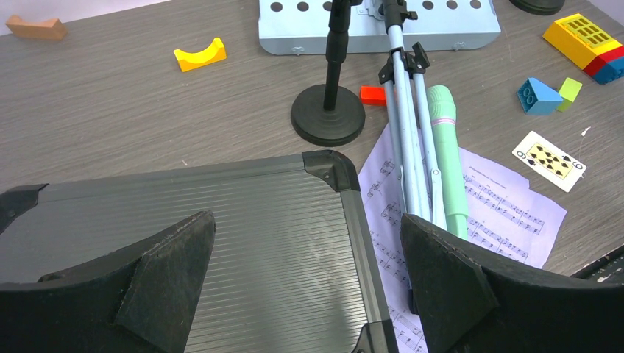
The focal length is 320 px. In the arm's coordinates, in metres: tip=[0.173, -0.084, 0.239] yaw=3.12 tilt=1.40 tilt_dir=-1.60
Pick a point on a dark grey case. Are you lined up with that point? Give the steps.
Dark grey case: at (293, 299)
Spot straight below the gripper: (301, 277)
Offset right in the image ≈ -0.007 m
Offset up in the image ≈ -0.017 m
Image right, in the arm's axes = (cos(yaw), sin(yaw)) = (cos(3.12), sin(3.12)) = (-1.000, 0.022)
Image up, in the arm's axes = (-sin(yaw), cos(yaw)) = (-0.022, -1.000)
Move = offset right × image right + offset up × image up = -0.007 × (-1.000, 0.022) + (-0.017) × (-0.022, -1.000) = (0.007, 0.017) m
New position = tip + move = (0.173, -0.084) + (0.007, 0.017) = (0.180, -0.067) m
Distance to move = √(0.007² + 0.017²) = 0.018 m
Lined up (within 0.02 m)? 0.018 < 0.02, so yes
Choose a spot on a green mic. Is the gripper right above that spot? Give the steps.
Green mic: at (443, 112)
Spot straight below the gripper: (301, 277)
Offset right in the image ≈ 0.193 m
Offset up in the image ≈ 0.238 m
Image right, in the arm's axes = (cos(yaw), sin(yaw)) = (cos(3.12), sin(3.12)) = (-1.000, 0.022)
Image up, in the arm's axes = (-sin(yaw), cos(yaw)) = (-0.022, -1.000)
Move = offset right × image right + offset up × image up = 0.193 × (-1.000, 0.022) + 0.238 × (-0.022, -1.000) = (-0.198, -0.234) m
New position = tip + move = (0.173, -0.084) + (-0.198, -0.234) = (-0.025, -0.318) m
Distance to move = √((-0.198)² + (-0.234)²) = 0.307 m
Lined up (within 0.02 m)? 0.307 ≥ 0.02, so no
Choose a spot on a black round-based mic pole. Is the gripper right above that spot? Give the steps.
Black round-based mic pole: at (328, 115)
Spot straight below the gripper: (301, 277)
Offset right in the image ≈ 0.036 m
Offset up in the image ≈ 0.243 m
Image right, in the arm's axes = (cos(yaw), sin(yaw)) = (cos(3.12), sin(3.12)) = (-1.000, 0.022)
Image up, in the arm's axes = (-sin(yaw), cos(yaw)) = (-0.022, -1.000)
Move = offset right × image right + offset up × image up = 0.036 × (-1.000, 0.022) + 0.243 × (-0.022, -1.000) = (-0.041, -0.242) m
New position = tip + move = (0.173, -0.084) + (-0.041, -0.242) = (0.132, -0.326) m
Distance to move = √((-0.041)² + (-0.242)²) = 0.245 m
Lined up (within 0.02 m)? 0.245 ≥ 0.02, so no
